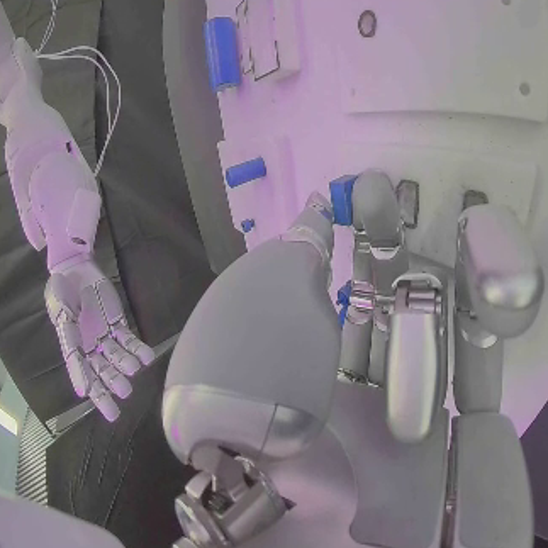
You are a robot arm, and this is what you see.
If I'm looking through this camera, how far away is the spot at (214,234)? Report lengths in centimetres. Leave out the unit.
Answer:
52.9
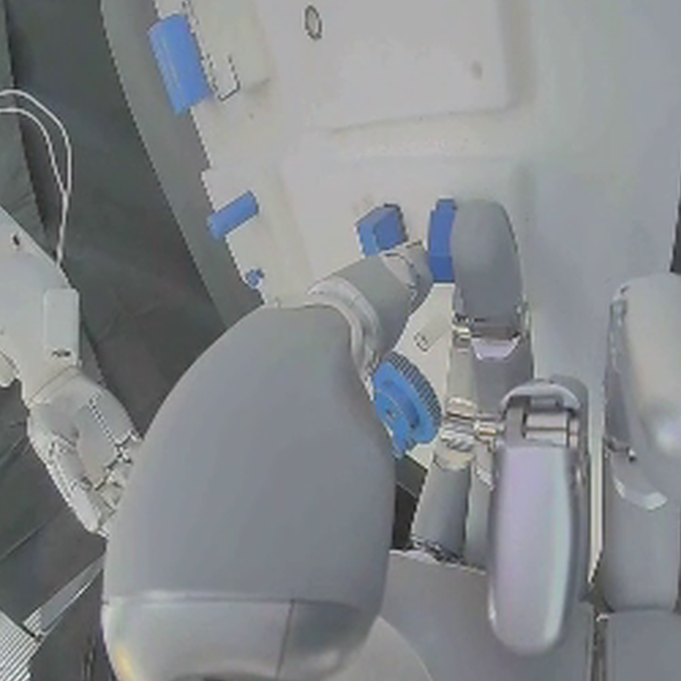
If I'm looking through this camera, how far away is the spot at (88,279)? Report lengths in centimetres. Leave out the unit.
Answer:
103.1
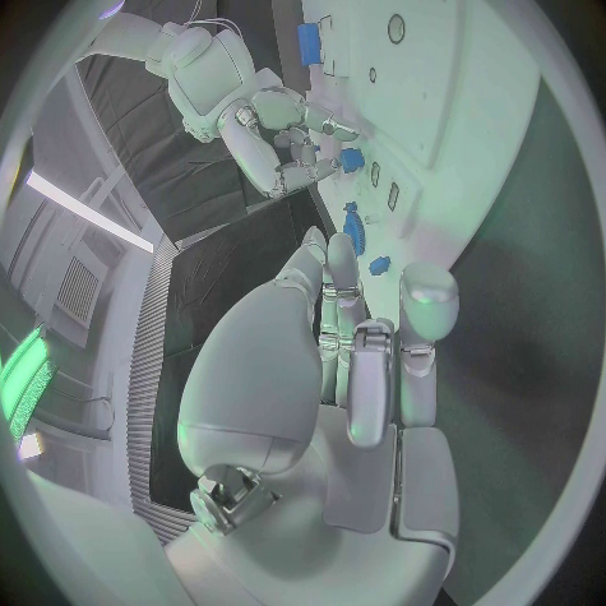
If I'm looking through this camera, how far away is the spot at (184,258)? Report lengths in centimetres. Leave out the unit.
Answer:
126.2
